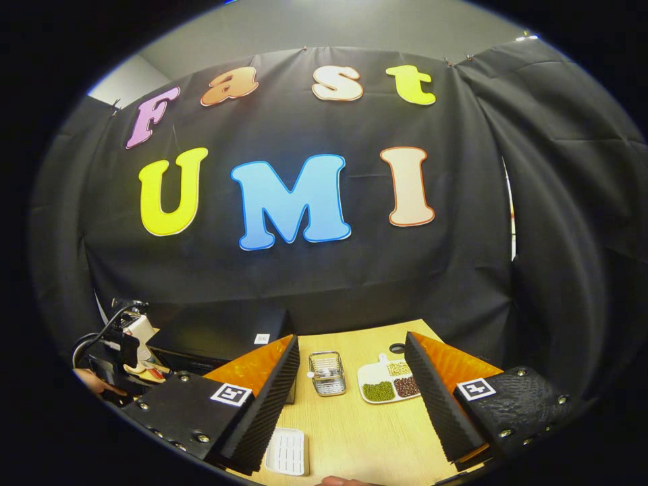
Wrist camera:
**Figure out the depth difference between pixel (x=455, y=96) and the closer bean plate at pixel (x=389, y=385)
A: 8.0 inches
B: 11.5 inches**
A: 8.0 inches

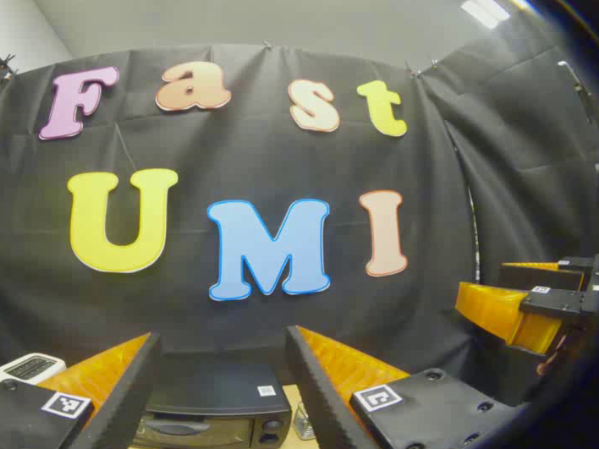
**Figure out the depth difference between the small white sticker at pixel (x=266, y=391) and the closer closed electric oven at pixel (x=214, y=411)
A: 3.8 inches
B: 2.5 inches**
A: 3.8 inches

